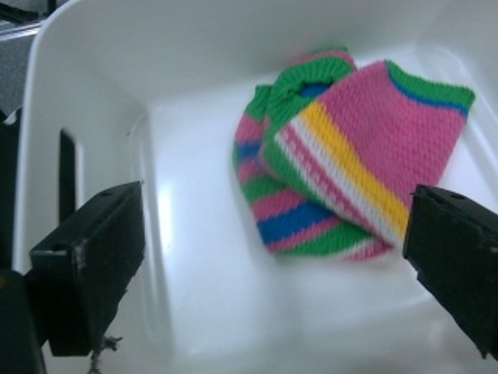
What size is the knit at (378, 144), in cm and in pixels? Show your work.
Actual size: about 11.3 cm
Edge pixels: (271, 97), (440, 172)
Size in pixels = sqrt((440 - 271)^2 + (172 - 97)^2) = 185 px
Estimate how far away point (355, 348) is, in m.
0.18
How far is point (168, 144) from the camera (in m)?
0.25
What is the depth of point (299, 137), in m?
0.17
